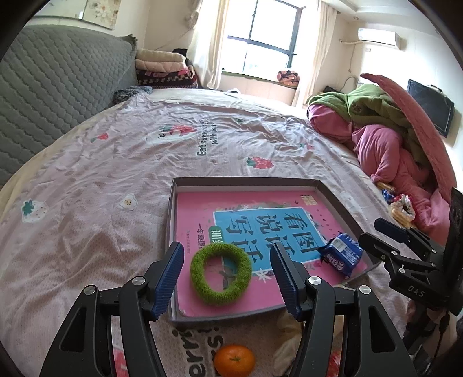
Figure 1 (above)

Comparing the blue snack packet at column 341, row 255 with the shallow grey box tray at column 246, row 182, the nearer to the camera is the blue snack packet.
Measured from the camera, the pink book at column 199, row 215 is 11 inches away.
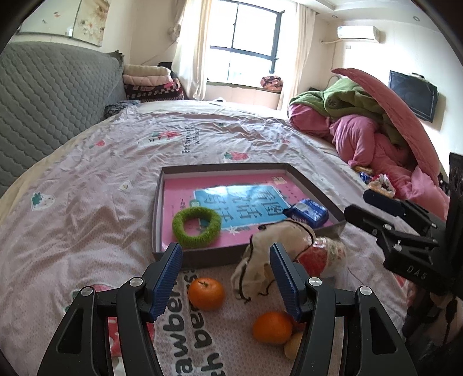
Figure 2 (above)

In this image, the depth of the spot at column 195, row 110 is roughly 45 inches.
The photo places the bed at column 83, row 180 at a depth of 12 inches.
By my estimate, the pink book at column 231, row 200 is 13 inches from the camera.
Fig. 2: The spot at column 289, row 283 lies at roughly 3 inches from the camera.
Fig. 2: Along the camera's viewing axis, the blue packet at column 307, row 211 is 11 inches out.
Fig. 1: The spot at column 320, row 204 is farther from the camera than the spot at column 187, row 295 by 6 inches.
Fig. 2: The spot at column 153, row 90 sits 60 inches from the camera.
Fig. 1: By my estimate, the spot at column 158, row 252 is 8 inches from the camera.
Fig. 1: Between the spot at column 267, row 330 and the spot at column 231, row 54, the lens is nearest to the spot at column 267, row 330.
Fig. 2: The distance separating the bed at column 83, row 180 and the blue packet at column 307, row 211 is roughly 18 inches.
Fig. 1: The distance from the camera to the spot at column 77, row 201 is 9 inches.
